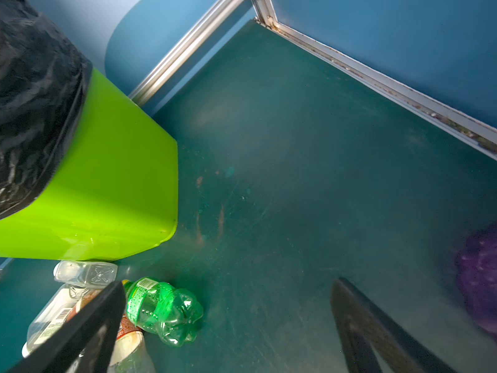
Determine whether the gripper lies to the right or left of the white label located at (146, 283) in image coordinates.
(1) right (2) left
1
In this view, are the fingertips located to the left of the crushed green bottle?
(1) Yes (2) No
2
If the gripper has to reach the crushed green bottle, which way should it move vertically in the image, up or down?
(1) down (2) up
1
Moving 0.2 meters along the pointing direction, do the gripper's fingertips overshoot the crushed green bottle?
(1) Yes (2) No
1
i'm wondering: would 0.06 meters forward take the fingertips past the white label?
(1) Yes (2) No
2
